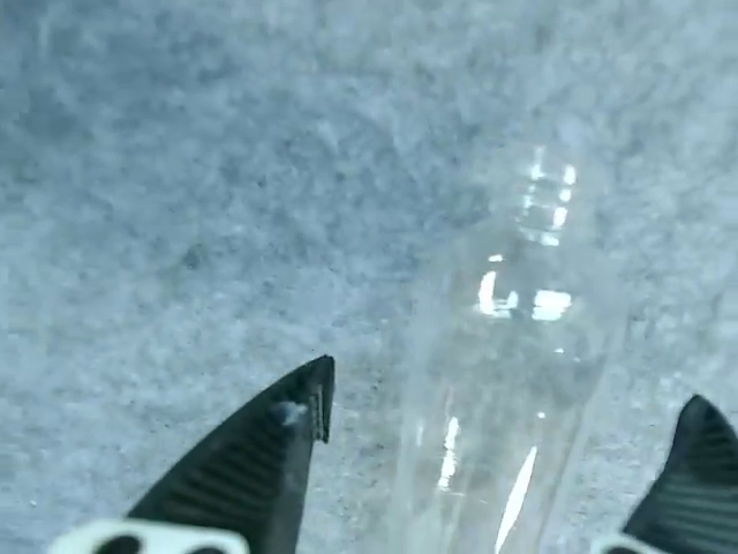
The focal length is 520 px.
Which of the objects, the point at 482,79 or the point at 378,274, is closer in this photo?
the point at 482,79

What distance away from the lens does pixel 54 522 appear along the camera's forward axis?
0.175 metres

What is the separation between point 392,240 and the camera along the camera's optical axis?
12.6 cm

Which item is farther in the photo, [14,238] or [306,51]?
[14,238]

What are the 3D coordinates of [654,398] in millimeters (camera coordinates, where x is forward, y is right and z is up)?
(142, 74, -33)

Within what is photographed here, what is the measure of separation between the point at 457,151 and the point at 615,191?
0.037m

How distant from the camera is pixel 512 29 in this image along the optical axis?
0.345 ft

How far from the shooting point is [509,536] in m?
0.167

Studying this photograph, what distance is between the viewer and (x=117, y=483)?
165 mm

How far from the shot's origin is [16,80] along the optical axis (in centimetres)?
11.4

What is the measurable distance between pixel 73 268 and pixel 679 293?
15.2 cm

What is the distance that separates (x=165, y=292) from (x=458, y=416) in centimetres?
8.6

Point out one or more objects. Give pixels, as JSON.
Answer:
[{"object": "clear bottle", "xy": [507, 382]}]

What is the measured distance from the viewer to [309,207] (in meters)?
0.123

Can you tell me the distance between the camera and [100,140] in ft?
0.389

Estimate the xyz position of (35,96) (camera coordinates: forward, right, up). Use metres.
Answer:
(0.115, -0.077, 0.040)

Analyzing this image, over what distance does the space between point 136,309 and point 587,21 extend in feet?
0.413

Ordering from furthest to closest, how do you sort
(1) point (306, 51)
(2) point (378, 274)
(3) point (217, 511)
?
(2) point (378, 274) > (1) point (306, 51) > (3) point (217, 511)
